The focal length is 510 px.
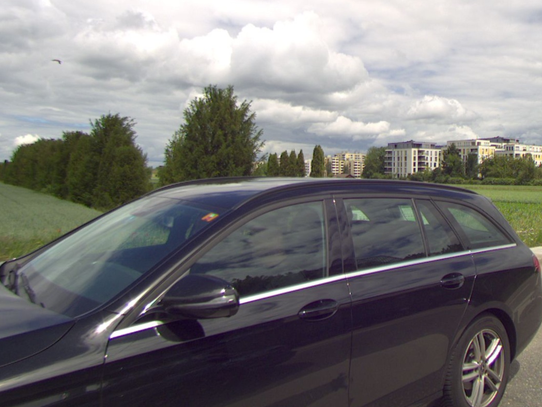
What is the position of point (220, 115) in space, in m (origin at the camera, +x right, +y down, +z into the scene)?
(-1.68, -2.87, 17.47)

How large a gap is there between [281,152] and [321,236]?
27.5m

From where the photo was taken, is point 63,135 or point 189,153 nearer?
point 189,153

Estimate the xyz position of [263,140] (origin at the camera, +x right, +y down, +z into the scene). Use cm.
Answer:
(-27, -216, 1849)

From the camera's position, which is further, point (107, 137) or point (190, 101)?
point (107, 137)

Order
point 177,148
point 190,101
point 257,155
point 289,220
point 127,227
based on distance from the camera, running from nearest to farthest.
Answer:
point 289,220 → point 127,227 → point 190,101 → point 257,155 → point 177,148

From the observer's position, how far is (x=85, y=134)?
38.6 metres

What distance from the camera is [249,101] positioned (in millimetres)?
17763

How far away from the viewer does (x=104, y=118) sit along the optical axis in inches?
1246

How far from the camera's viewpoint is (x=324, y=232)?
421cm

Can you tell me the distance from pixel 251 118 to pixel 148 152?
14.9 metres

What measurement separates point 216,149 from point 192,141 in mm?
800

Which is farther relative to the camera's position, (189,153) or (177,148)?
(177,148)

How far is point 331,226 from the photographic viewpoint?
4283mm

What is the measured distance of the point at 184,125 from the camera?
18.9 metres

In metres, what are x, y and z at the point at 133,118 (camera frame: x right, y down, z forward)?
(-8.65, -5.23, 33.61)

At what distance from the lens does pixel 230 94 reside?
17513 mm

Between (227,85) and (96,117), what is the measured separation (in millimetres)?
17033

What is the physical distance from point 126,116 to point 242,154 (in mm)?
17067

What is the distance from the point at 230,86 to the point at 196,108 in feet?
4.46

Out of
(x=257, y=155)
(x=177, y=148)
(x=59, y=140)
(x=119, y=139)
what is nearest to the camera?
(x=257, y=155)

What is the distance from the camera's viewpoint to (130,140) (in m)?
31.5

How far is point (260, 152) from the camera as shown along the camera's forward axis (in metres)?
18.7
